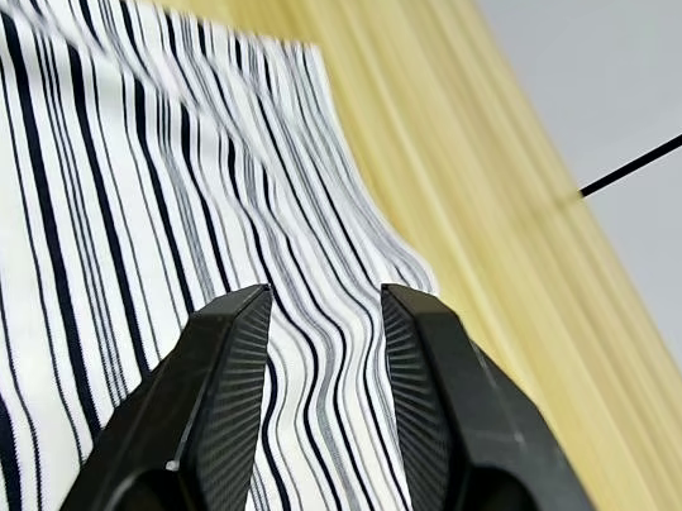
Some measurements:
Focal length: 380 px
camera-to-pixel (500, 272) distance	12.6 in
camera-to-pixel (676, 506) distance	13.6 in
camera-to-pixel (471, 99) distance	19.1 in
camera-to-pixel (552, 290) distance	15.0 in
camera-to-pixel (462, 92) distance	18.6 in
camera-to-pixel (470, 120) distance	17.5 in
